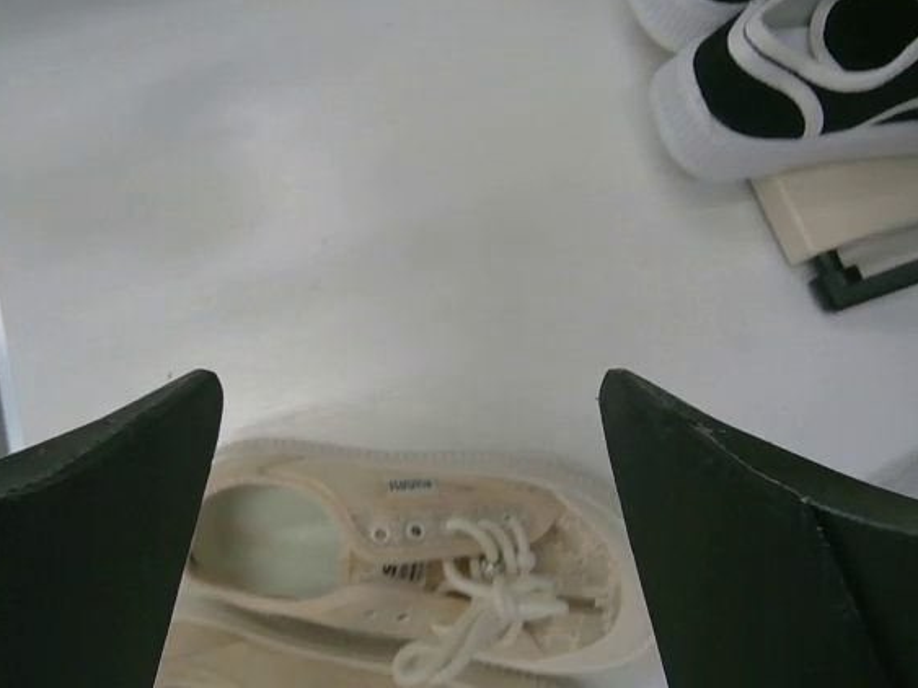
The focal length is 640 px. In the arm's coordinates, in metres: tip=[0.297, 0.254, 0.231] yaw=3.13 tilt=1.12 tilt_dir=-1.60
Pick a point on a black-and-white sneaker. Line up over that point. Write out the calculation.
Black-and-white sneaker: pixel (829, 72)
Spot straight below the gripper: (402, 431)
Gap right in the picture ≈ 0.194 m
Gap up in the picture ≈ 0.156 m
Picture right, in the arm's axes = (cos(yaw), sin(yaw)) = (cos(3.13), sin(3.13)) = (-1.000, 0.012)
Picture up, in the arm's axes = (-sin(yaw), cos(yaw)) = (-0.012, -1.000)
Move = gap right * picture right + gap up * picture up = 0.194 * (-1.000, 0.012) + 0.156 * (-0.012, -1.000) = (-0.196, -0.154) m
Goal = tip + move = (0.297, 0.254) + (-0.196, -0.154) = (0.101, 0.100) m
Length of the move = sqrt((-0.196)^2 + (-0.154)^2) = 0.249 m
Lined up before the move (within 0.02 m)? 0.249 >= 0.02, so no
